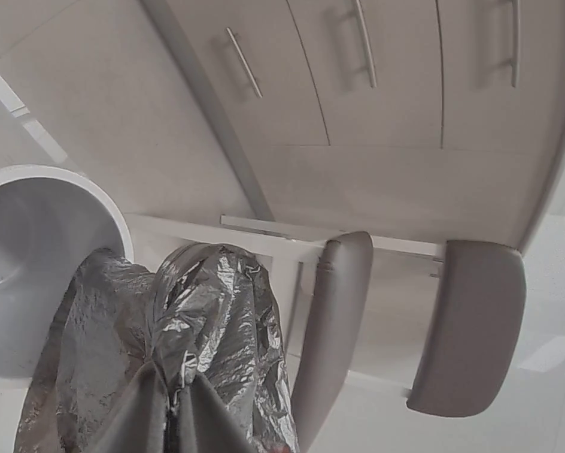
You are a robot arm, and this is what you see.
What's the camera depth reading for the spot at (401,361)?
approximately 1093 mm
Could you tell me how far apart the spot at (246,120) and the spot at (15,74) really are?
approximately 488 mm
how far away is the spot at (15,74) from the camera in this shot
approximately 327 mm
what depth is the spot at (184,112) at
approximately 706 mm
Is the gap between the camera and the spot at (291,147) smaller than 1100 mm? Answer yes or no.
yes
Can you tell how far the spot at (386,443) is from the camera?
approximately 948 mm
